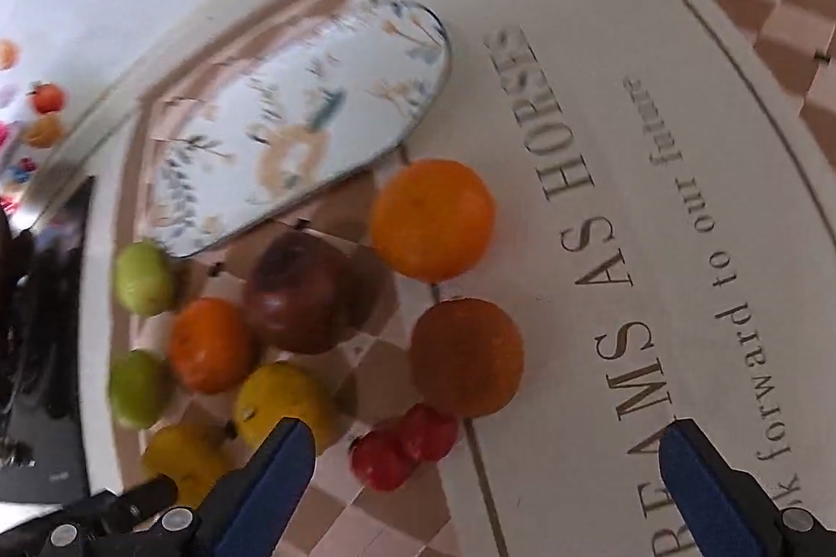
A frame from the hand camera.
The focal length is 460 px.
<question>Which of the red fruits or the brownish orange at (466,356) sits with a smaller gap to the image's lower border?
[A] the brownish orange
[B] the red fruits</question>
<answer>B</answer>
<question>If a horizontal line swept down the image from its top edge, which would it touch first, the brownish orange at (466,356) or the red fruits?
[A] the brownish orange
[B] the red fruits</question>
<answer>A</answer>
